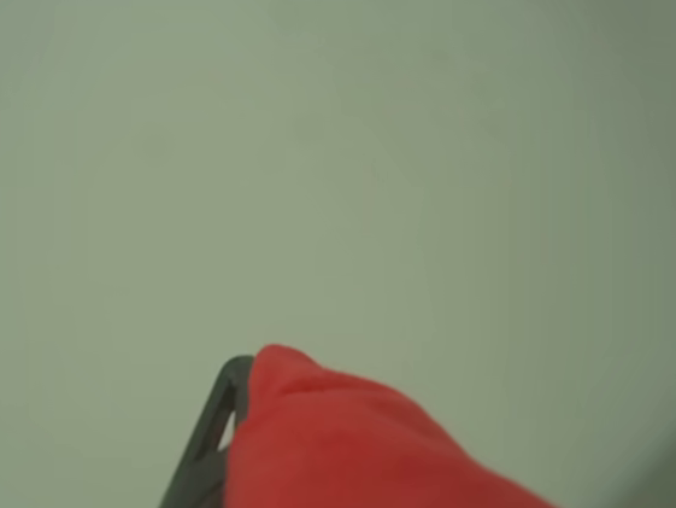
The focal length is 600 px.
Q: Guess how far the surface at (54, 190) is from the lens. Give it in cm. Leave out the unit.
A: 39
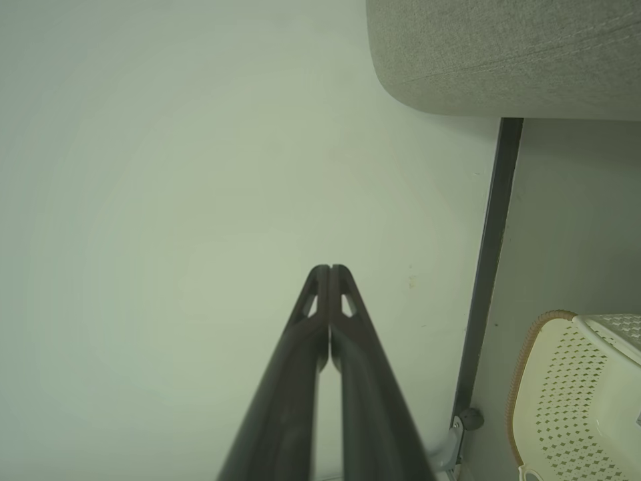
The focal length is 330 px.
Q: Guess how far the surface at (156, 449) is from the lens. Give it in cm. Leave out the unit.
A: 80
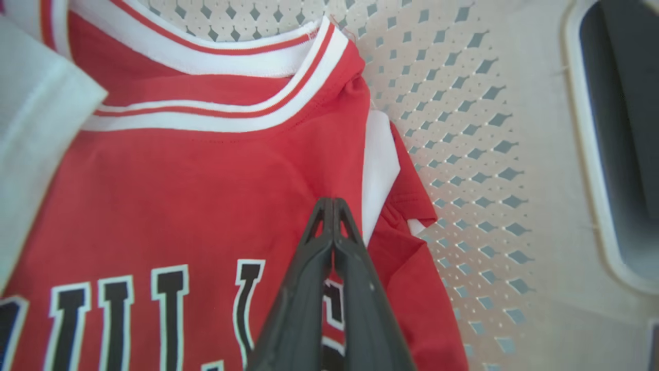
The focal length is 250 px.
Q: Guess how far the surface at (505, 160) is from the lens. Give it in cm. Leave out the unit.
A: 10
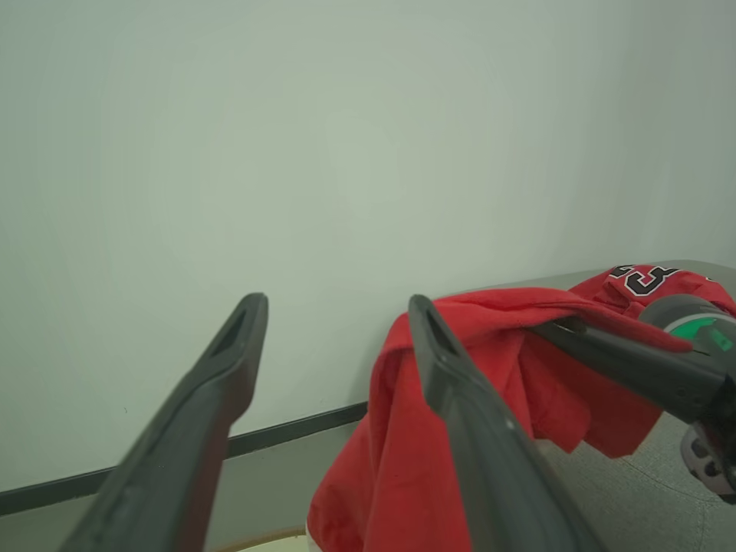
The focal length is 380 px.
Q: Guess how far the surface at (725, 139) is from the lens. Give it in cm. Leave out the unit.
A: 119
